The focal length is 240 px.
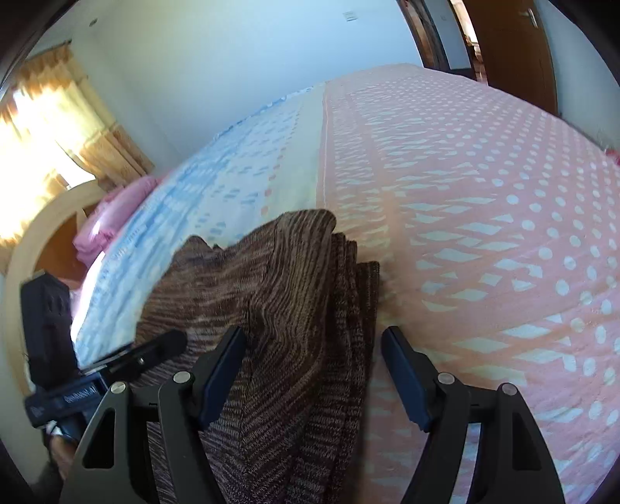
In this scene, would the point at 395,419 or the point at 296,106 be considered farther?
the point at 296,106

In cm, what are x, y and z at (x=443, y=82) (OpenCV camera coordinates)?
(27.8, -39.5, 33.5)

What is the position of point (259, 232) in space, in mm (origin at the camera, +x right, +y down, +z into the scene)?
(-36, -24, 159)

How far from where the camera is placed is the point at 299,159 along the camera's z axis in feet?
0.988

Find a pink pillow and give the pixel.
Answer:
[104,225]

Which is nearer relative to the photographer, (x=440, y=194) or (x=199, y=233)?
(x=440, y=194)

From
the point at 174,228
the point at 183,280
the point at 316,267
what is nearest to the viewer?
the point at 316,267

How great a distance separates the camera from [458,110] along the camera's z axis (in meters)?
0.228

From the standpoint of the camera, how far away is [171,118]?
168.0 cm

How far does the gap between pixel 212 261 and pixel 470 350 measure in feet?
0.595

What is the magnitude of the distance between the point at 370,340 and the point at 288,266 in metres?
0.056

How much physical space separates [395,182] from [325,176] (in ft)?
0.279

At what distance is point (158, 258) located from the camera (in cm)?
33.0

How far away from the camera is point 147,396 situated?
0.061 m

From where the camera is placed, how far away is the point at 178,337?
0.454ft

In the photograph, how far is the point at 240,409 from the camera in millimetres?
93

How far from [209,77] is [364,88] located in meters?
1.841

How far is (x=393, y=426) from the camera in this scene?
0.080m
